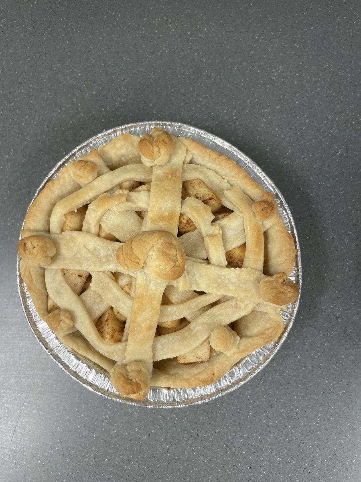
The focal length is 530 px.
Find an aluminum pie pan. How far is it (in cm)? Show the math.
Position in the image: (165, 395)
Edge pixels: (134, 404), (207, 132)
Size in the image = sqrt((207 - 134)**2 + (404 - 132)**2) = 282 px
Physical size ~ 23.2 cm
Depth = focal length * physical size / size in the image = 530 * 23.2 / 282 = 43.6 cm
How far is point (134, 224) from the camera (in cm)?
39.4
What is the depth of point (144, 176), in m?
0.402
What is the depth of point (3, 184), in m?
0.508
